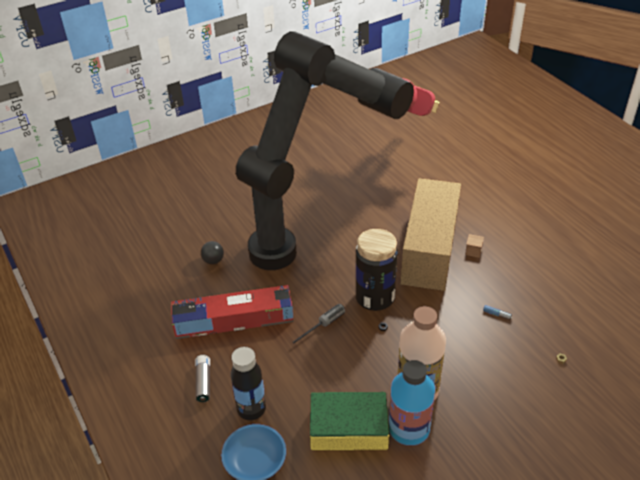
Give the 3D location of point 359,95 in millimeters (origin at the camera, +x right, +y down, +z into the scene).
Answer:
(61, -224, 1174)

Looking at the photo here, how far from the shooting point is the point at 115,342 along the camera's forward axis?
1.174 metres

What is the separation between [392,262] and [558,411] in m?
0.315

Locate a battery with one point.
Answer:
(202,379)

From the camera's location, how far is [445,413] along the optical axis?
3.493 feet

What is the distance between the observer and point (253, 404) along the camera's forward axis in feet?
3.412

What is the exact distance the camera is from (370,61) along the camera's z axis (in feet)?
5.673

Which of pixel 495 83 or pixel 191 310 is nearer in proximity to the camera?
pixel 191 310

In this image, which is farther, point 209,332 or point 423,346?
point 209,332

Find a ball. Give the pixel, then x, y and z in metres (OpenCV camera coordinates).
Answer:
(212,252), at (-0.179, 0.021, 1.264)

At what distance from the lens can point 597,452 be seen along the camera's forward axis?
39.93 inches

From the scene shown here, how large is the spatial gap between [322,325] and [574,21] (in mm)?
1453

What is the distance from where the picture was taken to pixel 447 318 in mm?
1191

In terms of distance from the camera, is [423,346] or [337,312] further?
[337,312]

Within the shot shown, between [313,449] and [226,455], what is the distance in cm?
11.7

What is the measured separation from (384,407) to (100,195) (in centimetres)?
71.7

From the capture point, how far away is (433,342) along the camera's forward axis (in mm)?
996

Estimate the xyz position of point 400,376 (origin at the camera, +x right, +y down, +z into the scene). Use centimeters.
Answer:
(10.4, 17.7, 97.9)

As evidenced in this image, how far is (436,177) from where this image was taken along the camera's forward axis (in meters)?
1.445
